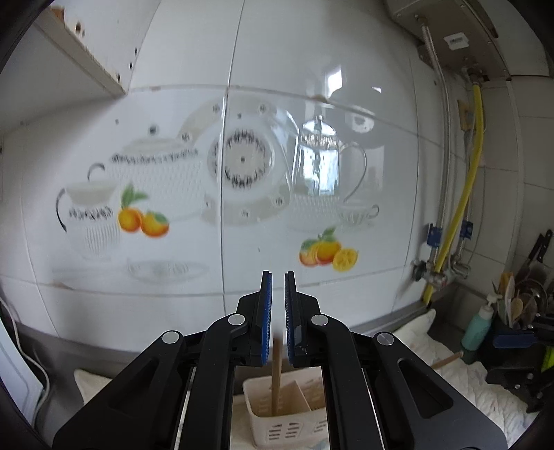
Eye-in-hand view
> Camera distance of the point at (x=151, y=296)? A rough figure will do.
9 inches
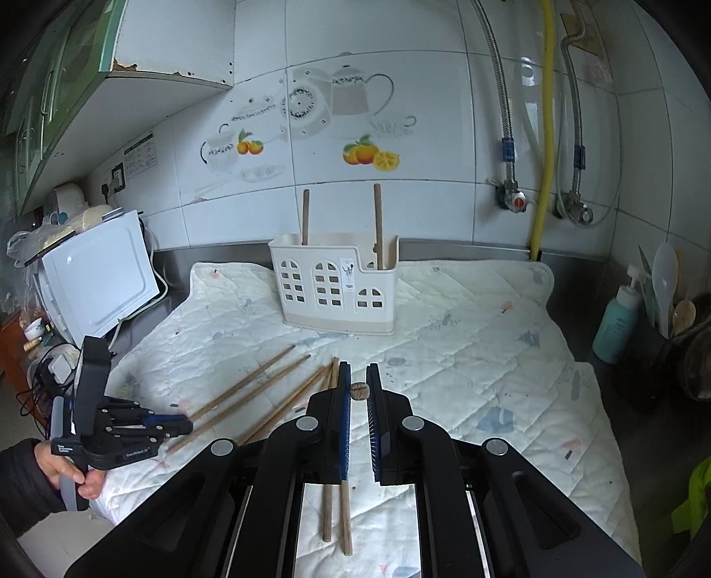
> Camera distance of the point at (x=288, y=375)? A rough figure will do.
14 inches
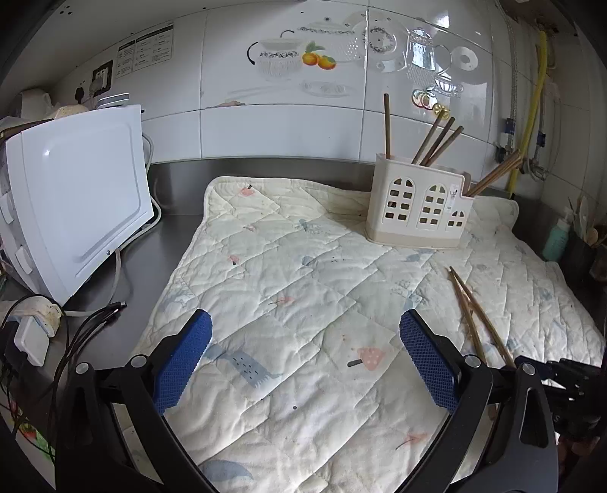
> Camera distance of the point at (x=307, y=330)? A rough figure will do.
9 inches
